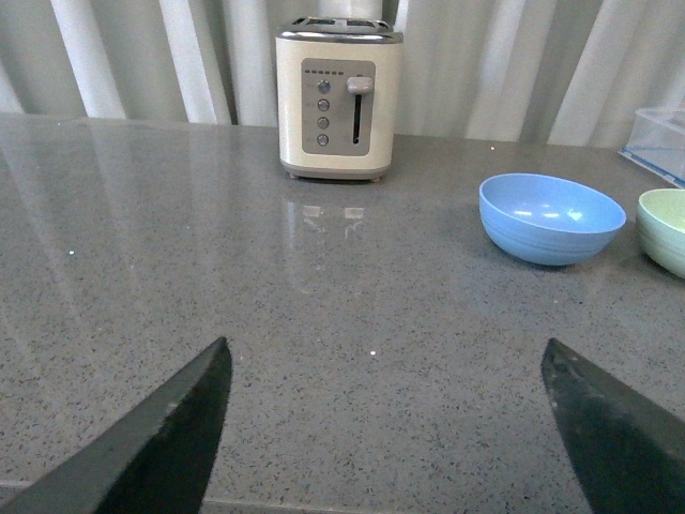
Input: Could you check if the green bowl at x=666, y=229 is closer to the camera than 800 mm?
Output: yes
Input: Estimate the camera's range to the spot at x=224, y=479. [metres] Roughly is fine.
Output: 0.22
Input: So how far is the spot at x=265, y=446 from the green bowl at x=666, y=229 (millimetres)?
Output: 396
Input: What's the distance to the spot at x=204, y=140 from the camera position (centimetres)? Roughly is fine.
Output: 71
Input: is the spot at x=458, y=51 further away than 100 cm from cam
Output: no
